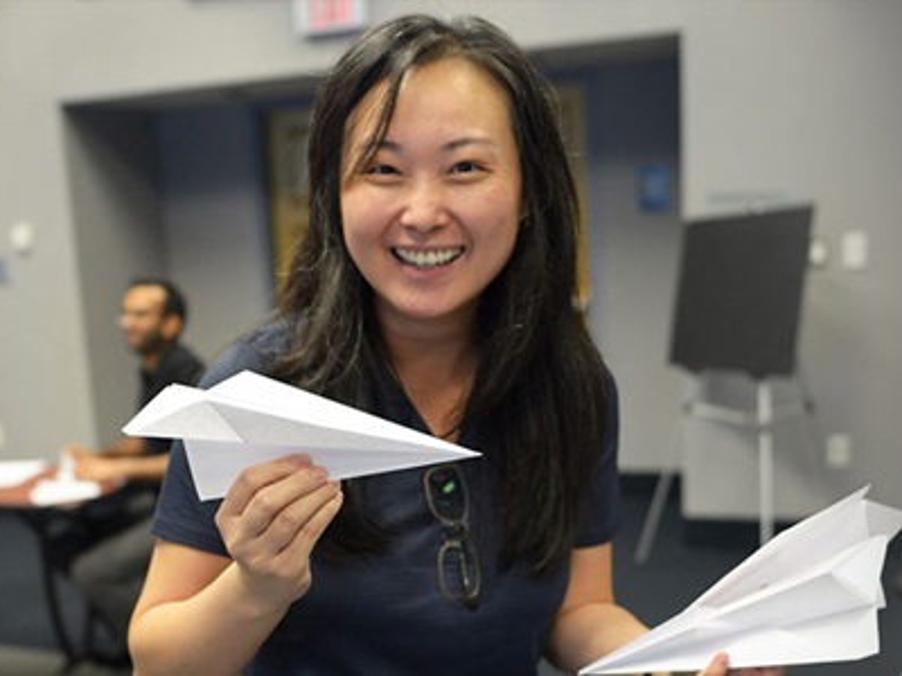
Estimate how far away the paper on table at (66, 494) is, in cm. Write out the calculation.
Edges: (29, 495), (100, 487)
True span ≈ 16.3 cm
Span in the image = sqrt((100 - 29)^2 + (495 - 487)^2) = 71 px
Focal length ≈ 780 px
Depth = focal length * true span / span in the image = 780 * 16.3 / 71 = 179.1 cm
